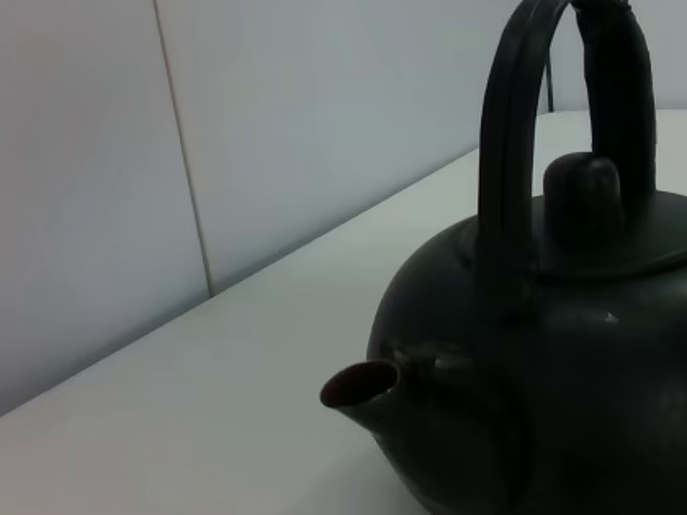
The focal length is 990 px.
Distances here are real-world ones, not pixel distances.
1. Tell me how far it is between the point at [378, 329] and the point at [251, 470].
91 millimetres
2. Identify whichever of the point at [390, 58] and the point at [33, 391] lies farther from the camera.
The point at [390, 58]
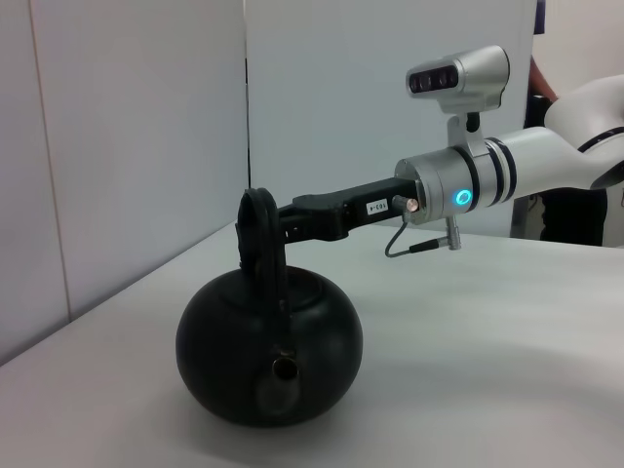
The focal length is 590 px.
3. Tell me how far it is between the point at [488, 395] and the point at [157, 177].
452 millimetres
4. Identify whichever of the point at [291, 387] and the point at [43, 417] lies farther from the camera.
The point at [43, 417]
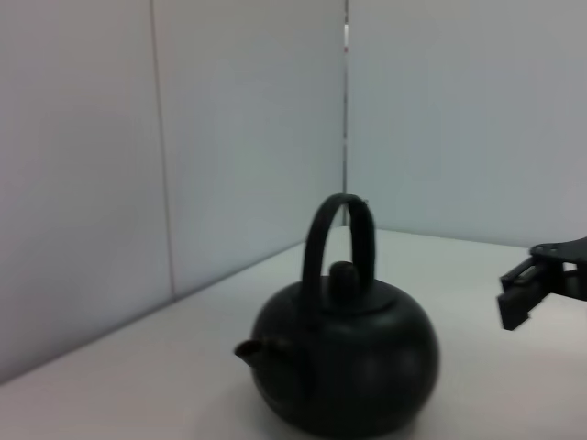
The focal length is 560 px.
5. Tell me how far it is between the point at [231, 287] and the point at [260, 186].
152 millimetres
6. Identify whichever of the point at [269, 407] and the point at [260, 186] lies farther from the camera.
The point at [260, 186]
